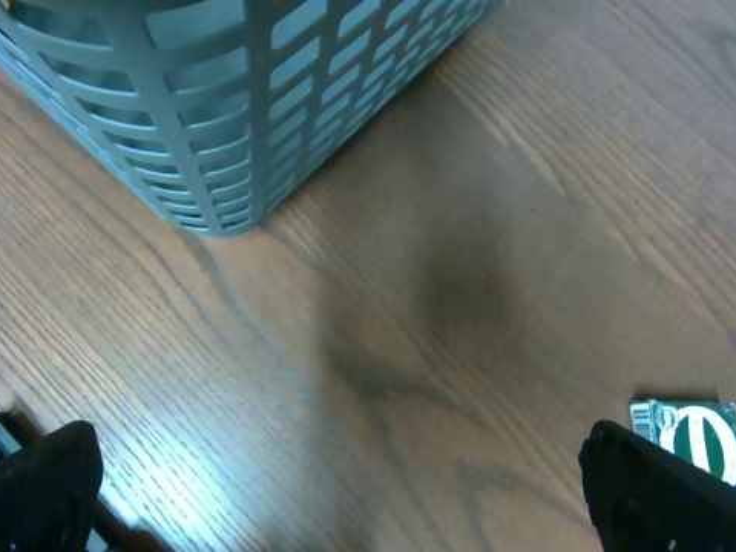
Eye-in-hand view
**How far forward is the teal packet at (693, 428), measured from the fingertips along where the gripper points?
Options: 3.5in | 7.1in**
7.1in

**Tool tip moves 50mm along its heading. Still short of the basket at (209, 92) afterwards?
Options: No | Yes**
Yes

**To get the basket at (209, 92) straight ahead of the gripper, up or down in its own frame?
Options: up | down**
up

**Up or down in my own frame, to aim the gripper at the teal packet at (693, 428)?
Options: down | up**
down

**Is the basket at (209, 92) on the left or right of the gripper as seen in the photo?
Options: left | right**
left

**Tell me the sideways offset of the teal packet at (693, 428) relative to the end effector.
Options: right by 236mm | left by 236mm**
right by 236mm

